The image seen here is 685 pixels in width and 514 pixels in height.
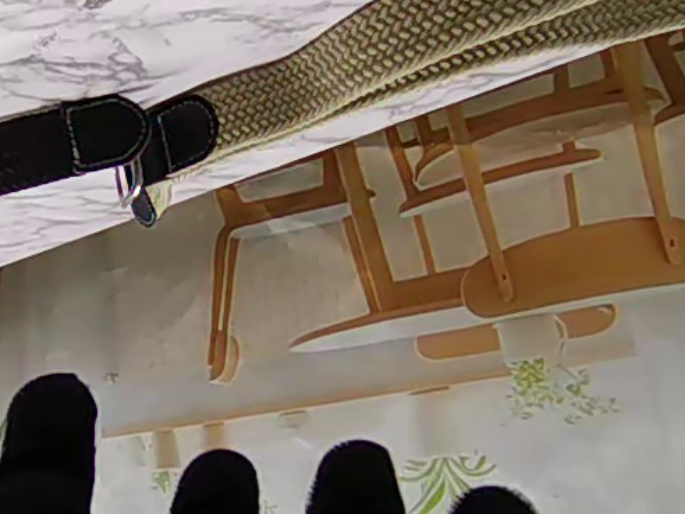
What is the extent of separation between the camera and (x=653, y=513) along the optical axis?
23.92 inches

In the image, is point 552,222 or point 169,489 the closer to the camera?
point 552,222

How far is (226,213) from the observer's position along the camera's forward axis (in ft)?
2.49

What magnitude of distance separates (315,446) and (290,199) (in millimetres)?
231

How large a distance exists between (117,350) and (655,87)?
532 mm

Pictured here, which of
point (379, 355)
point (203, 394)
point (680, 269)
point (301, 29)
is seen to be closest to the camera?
point (301, 29)

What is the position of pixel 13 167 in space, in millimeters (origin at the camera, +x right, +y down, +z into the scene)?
(-157, -43, 343)

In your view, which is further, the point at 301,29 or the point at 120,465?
the point at 120,465

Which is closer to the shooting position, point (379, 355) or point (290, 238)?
point (379, 355)

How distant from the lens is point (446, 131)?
0.70m

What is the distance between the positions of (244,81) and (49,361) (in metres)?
0.57

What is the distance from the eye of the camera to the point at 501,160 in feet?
2.23

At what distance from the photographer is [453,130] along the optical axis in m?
0.69

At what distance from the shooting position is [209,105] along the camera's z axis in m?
0.36

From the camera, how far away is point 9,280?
848 millimetres

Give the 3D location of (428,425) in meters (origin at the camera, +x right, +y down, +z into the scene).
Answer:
(0.067, 0.141, 0.659)

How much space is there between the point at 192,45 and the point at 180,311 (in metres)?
0.48

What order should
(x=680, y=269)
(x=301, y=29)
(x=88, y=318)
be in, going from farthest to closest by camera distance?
1. (x=88, y=318)
2. (x=680, y=269)
3. (x=301, y=29)

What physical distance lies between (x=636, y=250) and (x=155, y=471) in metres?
0.47

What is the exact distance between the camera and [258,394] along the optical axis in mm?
710

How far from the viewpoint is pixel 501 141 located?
68.2 cm

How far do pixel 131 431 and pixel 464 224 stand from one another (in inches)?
14.92

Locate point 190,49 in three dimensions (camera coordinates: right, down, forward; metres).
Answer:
(-0.064, -0.086, 0.316)
